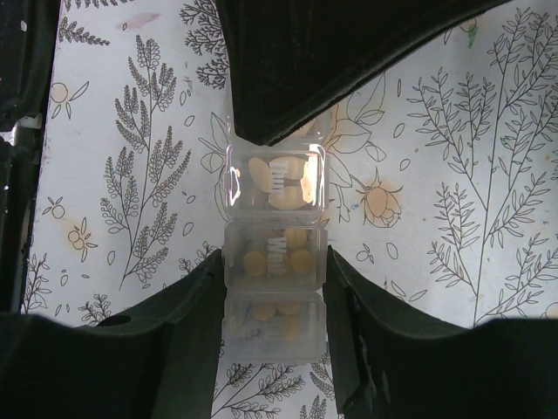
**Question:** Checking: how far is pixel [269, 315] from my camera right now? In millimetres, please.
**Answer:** 136 millimetres.

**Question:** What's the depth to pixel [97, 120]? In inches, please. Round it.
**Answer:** Approximately 6 inches.

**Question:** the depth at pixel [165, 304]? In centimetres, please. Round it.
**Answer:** Roughly 9 centimetres.

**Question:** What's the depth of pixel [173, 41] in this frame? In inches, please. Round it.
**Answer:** Roughly 6 inches from the viewpoint.

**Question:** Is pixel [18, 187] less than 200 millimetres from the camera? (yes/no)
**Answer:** Yes.

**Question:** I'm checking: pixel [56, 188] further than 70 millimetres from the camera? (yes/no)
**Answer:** Yes.

